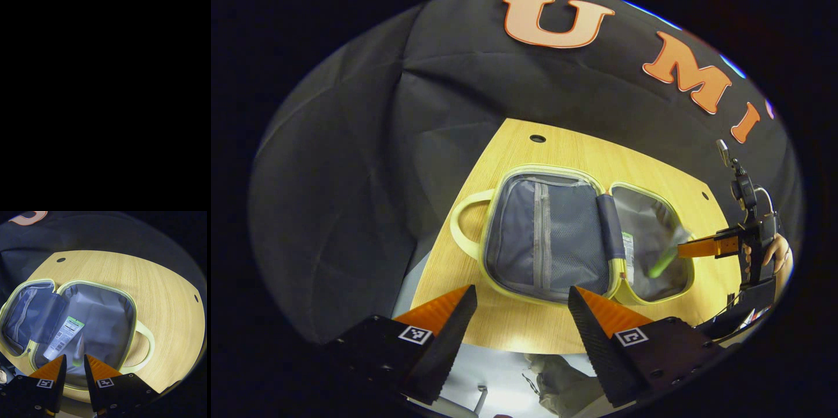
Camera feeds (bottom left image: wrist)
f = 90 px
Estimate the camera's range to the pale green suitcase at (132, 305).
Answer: Roughly 0.225 m.
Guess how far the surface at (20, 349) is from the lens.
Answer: Roughly 0.193 m.
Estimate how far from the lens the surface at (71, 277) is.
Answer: Roughly 0.369 m.
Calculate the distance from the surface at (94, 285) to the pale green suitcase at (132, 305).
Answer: Roughly 0.123 m.
